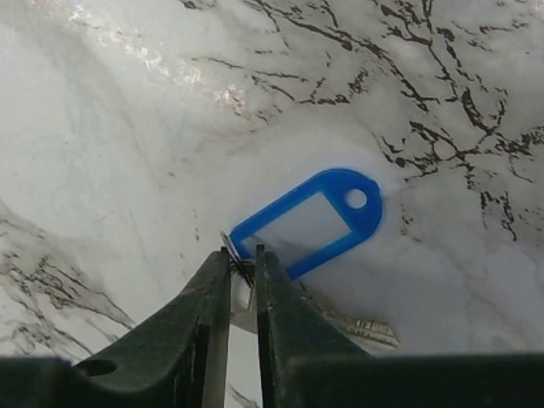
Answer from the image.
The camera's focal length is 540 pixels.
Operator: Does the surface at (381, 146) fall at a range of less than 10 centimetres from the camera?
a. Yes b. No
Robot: b.
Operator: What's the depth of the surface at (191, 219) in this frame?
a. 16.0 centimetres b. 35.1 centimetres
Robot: a.
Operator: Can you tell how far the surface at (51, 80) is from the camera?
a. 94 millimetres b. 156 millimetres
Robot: b.
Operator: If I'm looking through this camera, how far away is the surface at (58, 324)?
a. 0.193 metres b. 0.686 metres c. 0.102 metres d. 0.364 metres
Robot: a.
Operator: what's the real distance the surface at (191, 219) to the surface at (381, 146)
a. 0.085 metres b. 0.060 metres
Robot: b.
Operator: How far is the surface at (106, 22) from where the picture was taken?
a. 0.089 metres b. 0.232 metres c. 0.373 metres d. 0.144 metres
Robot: d.
